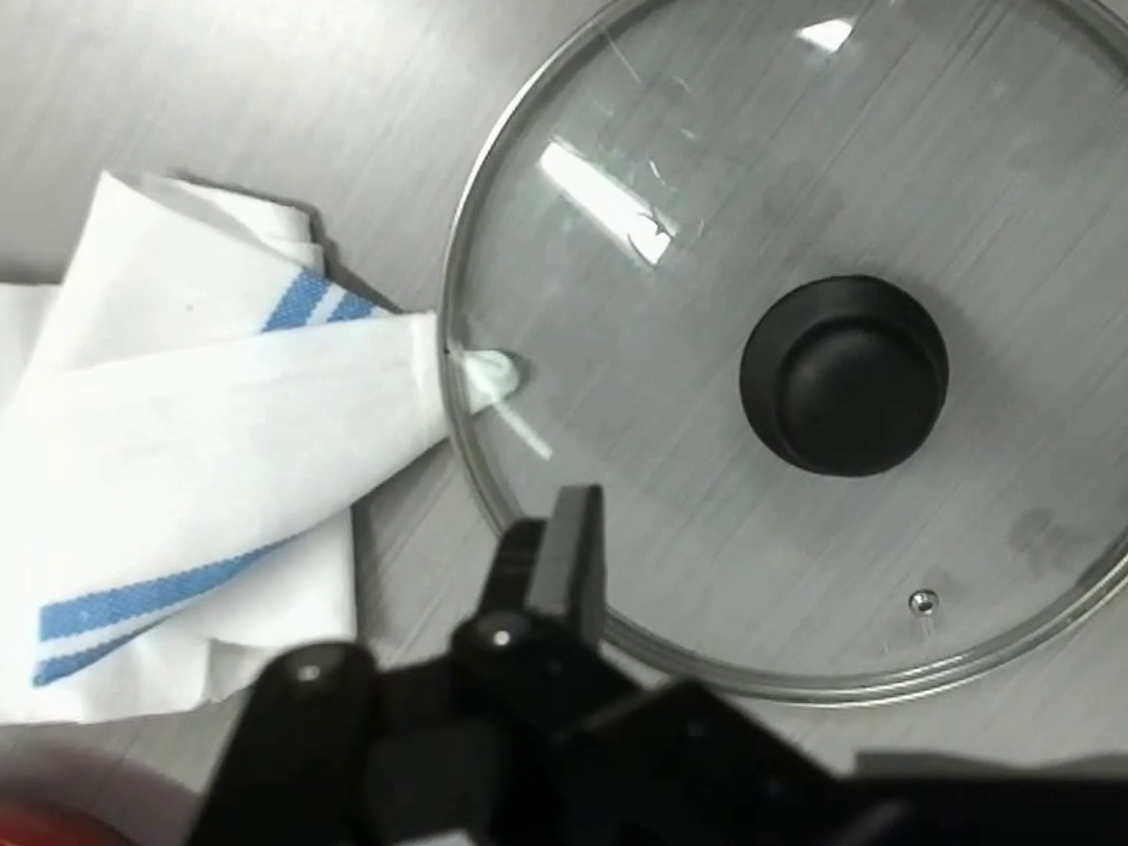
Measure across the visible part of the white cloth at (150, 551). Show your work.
Real size: about 14.2 cm
Opposite edges: (42, 286), (211, 699)
Size in pixels = sqrt((211 - 42)^2 + (699 - 286)^2) = 446 px
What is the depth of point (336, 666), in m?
0.11
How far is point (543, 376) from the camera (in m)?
0.34
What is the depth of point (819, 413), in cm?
28.0
